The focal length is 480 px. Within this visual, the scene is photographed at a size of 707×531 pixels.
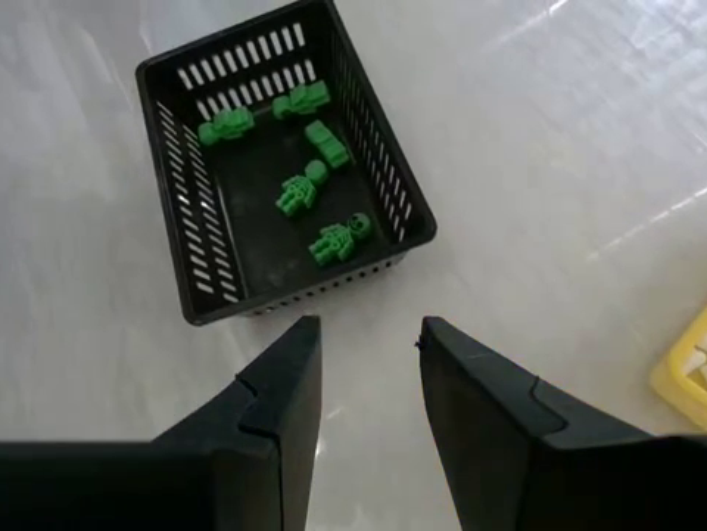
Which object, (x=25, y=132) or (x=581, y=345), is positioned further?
(x=25, y=132)

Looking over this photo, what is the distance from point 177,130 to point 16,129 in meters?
0.150

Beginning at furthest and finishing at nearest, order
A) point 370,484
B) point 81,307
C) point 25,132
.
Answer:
point 25,132
point 81,307
point 370,484

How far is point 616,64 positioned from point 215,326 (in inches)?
10.70

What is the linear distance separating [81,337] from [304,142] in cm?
16.7

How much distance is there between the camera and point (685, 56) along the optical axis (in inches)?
10.88

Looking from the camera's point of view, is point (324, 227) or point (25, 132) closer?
point (324, 227)

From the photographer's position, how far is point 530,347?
23.1cm

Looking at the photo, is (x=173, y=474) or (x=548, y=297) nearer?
(x=173, y=474)

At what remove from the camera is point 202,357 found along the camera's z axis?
248 mm

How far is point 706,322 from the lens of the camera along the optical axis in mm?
206

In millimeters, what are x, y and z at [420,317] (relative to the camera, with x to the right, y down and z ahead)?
(33, 26, 242)

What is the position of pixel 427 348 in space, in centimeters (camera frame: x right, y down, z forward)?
(1.5, 1.7, 10.0)

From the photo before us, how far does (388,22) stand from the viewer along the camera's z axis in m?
0.313

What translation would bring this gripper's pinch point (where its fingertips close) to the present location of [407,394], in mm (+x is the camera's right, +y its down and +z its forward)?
(19, 44, 121)

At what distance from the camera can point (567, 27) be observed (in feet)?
0.963

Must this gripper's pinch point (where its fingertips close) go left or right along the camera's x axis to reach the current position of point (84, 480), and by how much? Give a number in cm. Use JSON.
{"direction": "left", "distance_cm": 2.6}

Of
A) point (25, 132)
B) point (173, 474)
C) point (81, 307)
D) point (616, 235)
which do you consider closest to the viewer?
point (173, 474)

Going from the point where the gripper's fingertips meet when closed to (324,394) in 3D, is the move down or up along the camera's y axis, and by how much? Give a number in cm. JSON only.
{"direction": "down", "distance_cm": 4.5}

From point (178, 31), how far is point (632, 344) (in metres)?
0.342

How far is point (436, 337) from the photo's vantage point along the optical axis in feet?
0.312

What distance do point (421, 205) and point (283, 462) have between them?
15.5cm

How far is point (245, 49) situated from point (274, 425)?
25.1 centimetres

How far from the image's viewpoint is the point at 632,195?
9.90 inches

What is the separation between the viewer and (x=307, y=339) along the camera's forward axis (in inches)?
3.60

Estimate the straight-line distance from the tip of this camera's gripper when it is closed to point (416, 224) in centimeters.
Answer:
11.0

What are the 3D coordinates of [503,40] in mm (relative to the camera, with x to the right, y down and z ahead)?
(92, -138, 296)
